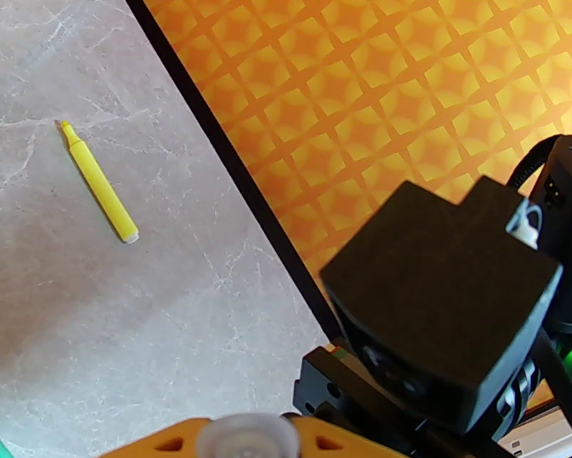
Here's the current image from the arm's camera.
Compute the depth of the point at column 422, row 263 in camera coordinates.
approximately 9.4 cm
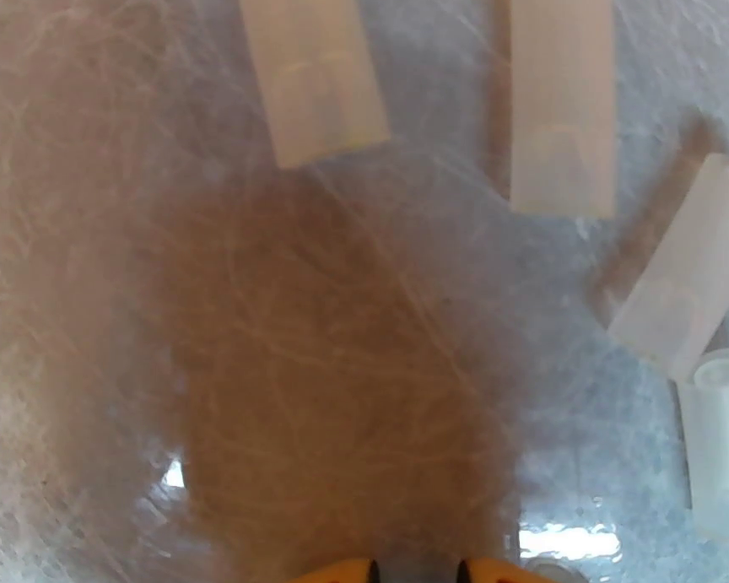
Compute the depth of the point at column 647, row 326 in camera coordinates.
approximately 8.2 cm
